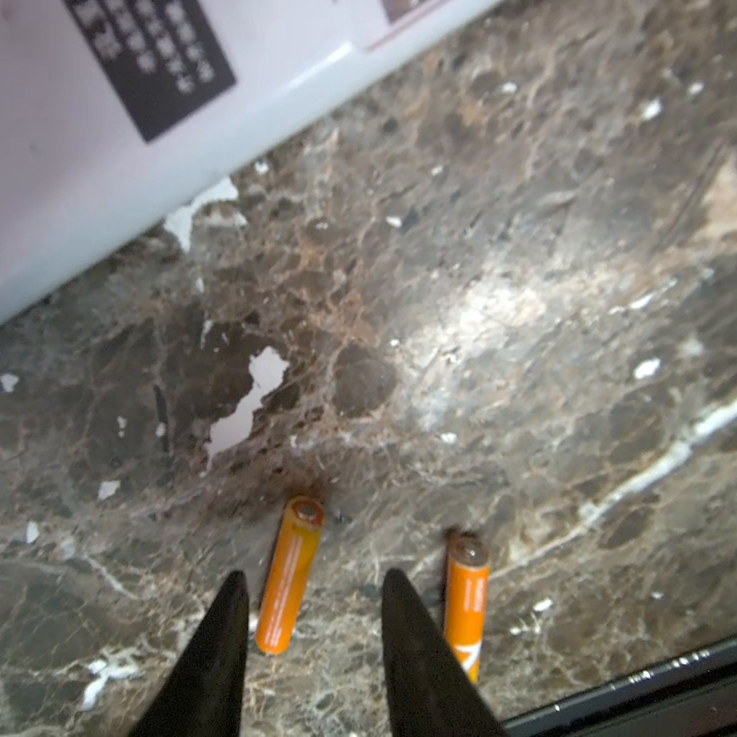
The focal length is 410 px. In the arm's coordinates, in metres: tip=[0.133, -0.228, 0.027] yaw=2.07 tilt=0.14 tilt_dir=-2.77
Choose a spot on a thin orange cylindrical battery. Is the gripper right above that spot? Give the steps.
Thin orange cylindrical battery: at (297, 543)
Going straight down, the gripper lands at: (306, 559)
Error right in the picture: about -0.002 m
Error up in the picture: about 0.005 m
Picture right, in the arm's axes = (cos(yaw), sin(yaw)) = (cos(2.07), sin(2.07)) = (-0.479, 0.878)
Picture up, in the arm's axes = (-sin(yaw), cos(yaw)) = (-0.878, -0.479)
Move = error right * picture right + error up * picture up = -0.002 * (-0.479, 0.878) + 0.005 * (-0.878, -0.479) = (-0.003, -0.004) m
Target = tip + move = (0.133, -0.228) + (-0.003, -0.004) = (0.130, -0.232) m
Distance to move = sqrt((-0.003)^2 + (-0.004)^2) = 0.005 m
Lined up (within 0.02 m)? 0.005 < 0.02, so yes
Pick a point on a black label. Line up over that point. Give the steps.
Black label: at (150, 39)
Going straight down, the gripper lands at: (306, 559)
Error right in the picture: about -0.023 m
Error up in the picture: about 0.100 m
Picture right, in the arm's axes = (cos(yaw), sin(yaw)) = (cos(2.07), sin(2.07)) = (-0.479, 0.878)
Picture up, in the arm's axes = (-sin(yaw), cos(yaw)) = (-0.878, -0.479)
Move = error right * picture right + error up * picture up = -0.023 * (-0.479, 0.878) + 0.100 * (-0.878, -0.479) = (-0.077, -0.068) m
Target = tip + move = (0.133, -0.228) + (-0.077, -0.068) = (0.056, -0.296) m
Distance to move = sqrt((-0.077)^2 + (-0.068)^2) = 0.103 m
Lined up already (within 0.02 m)? 0.103 >= 0.02, so no
